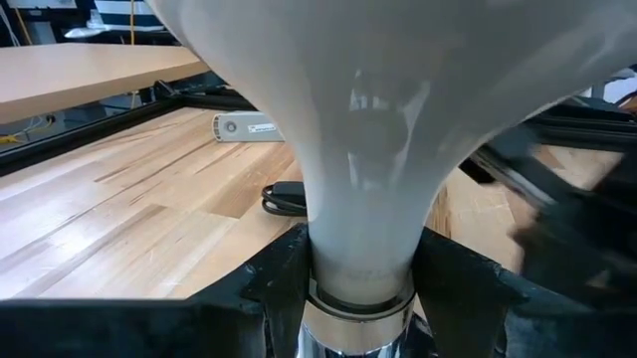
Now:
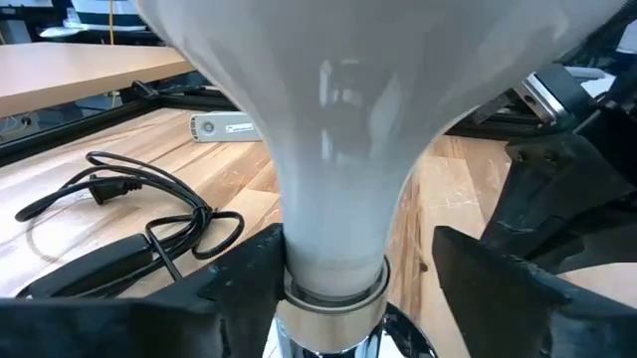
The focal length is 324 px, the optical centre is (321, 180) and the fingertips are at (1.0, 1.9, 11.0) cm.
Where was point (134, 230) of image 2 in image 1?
[163, 229]
